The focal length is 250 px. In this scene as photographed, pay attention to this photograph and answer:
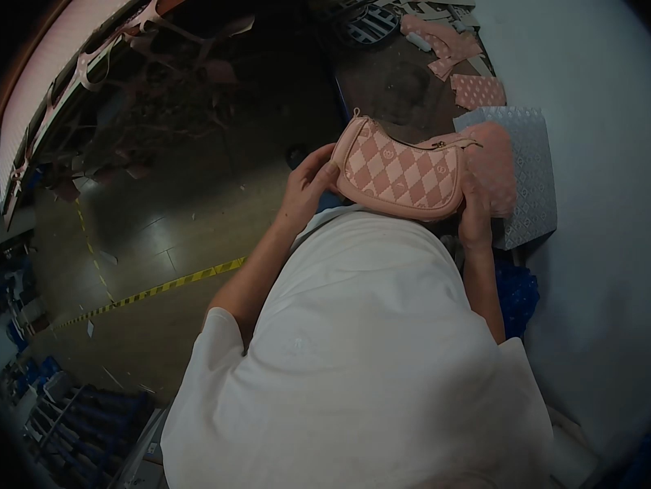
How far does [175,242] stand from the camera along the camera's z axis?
140.3 cm

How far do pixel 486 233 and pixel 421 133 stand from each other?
0.516 m

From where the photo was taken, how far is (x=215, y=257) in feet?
4.687

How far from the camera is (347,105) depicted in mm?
699

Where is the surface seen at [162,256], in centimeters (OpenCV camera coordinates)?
(-112.8, 7.2, 146.3)

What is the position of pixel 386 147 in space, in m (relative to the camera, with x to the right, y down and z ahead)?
(0.083, -0.135, 0.321)

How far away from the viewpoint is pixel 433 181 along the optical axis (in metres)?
0.323

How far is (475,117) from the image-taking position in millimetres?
546

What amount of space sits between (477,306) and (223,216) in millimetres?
1305

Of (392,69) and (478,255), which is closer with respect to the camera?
(478,255)

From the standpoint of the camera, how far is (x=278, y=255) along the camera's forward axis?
0.368m

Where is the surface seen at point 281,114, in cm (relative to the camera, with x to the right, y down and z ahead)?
(-23.9, -69.0, 118.7)

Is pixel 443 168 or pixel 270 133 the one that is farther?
pixel 270 133

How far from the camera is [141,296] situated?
1554 millimetres

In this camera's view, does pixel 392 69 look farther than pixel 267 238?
Yes

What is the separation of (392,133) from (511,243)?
50.1 centimetres

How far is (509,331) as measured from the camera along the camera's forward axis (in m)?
0.619

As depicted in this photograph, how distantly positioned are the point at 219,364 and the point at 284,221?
216 mm

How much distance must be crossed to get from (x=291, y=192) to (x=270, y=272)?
0.397 feet

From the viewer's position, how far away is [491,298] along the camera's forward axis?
32.8 centimetres

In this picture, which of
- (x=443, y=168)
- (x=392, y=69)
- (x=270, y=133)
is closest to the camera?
(x=443, y=168)

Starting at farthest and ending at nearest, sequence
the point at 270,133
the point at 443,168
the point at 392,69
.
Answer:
the point at 270,133, the point at 392,69, the point at 443,168

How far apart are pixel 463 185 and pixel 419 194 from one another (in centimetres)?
6.9
